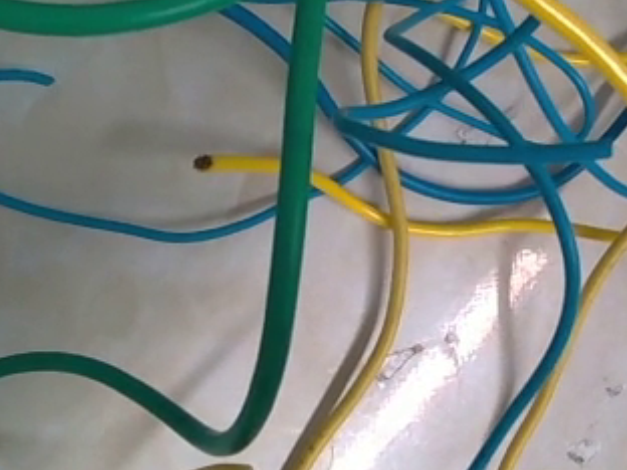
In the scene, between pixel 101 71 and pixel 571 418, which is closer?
pixel 101 71

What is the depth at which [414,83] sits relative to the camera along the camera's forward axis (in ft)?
0.53

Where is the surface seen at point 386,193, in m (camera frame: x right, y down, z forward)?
(0.015, -0.008, 0.160)

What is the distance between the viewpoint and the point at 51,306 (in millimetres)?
144

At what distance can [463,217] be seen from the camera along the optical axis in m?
0.17

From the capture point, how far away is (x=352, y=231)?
6.27 inches

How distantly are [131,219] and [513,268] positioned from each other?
0.265 ft

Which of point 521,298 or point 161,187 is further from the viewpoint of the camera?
point 521,298

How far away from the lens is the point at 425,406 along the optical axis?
16.6 centimetres

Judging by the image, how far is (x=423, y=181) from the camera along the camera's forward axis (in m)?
0.16

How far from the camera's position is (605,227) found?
17.7cm

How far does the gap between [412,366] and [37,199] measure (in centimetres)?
8.0

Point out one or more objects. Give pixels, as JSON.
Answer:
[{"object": "cables", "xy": [437, 113]}]

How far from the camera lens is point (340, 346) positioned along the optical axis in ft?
0.53

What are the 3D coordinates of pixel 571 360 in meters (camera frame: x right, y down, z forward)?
(0.059, 0.029, 0.176)

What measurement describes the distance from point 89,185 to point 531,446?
0.11m

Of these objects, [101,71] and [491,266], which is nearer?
[101,71]

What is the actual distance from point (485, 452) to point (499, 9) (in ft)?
0.31
